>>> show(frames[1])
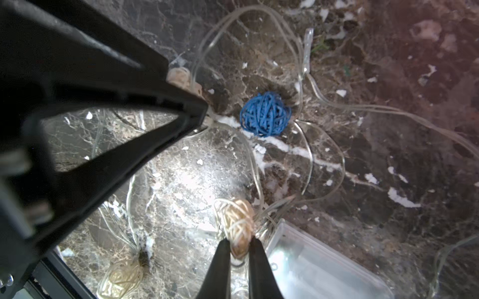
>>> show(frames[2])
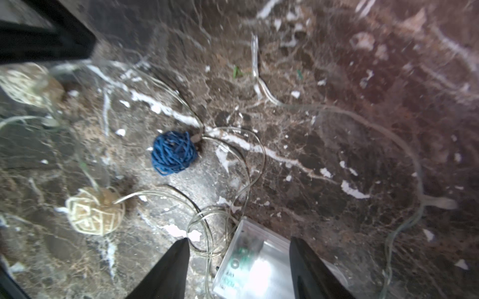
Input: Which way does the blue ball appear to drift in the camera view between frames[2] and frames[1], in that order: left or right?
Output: right
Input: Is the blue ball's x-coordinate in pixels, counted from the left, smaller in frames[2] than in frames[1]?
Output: yes
